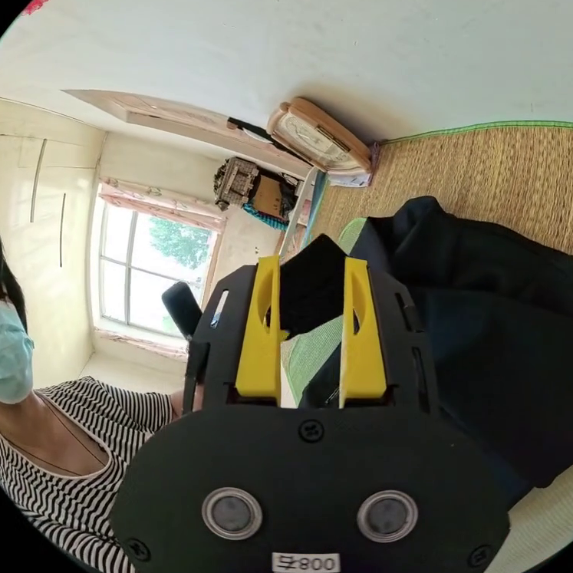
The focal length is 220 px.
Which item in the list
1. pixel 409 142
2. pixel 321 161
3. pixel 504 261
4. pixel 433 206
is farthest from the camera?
pixel 321 161

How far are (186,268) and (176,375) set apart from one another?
7.630ft

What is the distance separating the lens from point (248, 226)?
9.917 feet

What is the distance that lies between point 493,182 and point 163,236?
366.6cm

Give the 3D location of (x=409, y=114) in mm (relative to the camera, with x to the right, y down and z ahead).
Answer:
(278, -397, 342)

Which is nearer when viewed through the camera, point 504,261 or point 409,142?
point 504,261

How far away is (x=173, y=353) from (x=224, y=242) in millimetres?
2442

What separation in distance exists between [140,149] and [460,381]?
370.3cm

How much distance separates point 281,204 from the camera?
7.738ft

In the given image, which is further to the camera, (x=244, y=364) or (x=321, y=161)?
(x=321, y=161)

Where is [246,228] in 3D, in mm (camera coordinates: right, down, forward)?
(-590, -830, 3024)

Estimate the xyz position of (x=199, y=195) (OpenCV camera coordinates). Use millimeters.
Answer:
(-1235, -1217, 2712)

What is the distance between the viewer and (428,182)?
1.237 feet

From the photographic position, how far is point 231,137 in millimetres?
1567

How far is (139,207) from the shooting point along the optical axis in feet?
8.570

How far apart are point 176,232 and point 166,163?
1.019 meters

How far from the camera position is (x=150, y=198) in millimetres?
2557

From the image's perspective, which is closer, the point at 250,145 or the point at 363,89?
the point at 363,89

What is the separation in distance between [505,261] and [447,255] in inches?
3.79

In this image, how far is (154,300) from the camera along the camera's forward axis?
3607mm

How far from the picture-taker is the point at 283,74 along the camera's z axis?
1.208 feet

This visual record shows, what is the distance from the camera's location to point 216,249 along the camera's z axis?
10.220 feet

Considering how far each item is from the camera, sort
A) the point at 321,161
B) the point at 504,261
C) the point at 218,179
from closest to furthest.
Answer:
1. the point at 504,261
2. the point at 321,161
3. the point at 218,179
